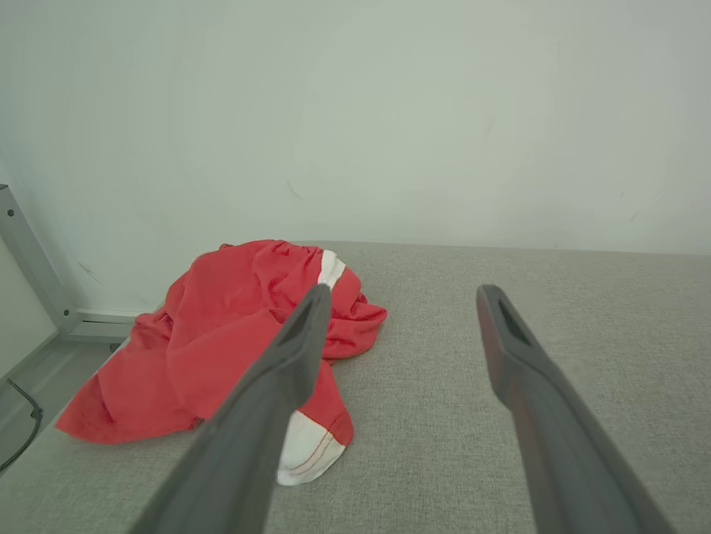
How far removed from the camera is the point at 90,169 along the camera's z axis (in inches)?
25.65

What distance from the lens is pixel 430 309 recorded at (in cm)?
33.5

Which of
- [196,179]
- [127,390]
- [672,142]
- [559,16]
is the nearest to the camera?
[127,390]

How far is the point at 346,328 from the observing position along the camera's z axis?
28.5cm

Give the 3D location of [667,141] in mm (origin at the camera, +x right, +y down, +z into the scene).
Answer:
(453, -184, 483)

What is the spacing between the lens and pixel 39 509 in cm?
23.3

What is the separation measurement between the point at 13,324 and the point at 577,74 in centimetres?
98.3

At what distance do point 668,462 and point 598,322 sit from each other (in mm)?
125

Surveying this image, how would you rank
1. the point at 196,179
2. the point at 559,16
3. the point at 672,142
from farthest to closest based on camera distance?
the point at 196,179, the point at 672,142, the point at 559,16

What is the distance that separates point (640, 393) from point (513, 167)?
38.8 centimetres

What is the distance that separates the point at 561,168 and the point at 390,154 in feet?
0.852

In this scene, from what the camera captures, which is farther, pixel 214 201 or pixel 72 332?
pixel 72 332

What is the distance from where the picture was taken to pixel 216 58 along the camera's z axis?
20.87 inches

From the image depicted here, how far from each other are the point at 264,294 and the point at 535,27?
0.465 metres

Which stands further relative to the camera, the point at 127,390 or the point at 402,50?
the point at 402,50

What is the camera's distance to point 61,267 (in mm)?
775

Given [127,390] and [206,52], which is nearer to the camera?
[127,390]

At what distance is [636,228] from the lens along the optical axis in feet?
1.821

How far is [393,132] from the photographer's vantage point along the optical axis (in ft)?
1.780

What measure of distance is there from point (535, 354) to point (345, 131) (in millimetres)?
529

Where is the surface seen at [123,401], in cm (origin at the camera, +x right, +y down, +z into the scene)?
(-15.9, 9.3, 27.4)

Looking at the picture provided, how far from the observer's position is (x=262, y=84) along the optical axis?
0.538 meters

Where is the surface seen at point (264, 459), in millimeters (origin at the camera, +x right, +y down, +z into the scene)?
(-16, 34, 68)
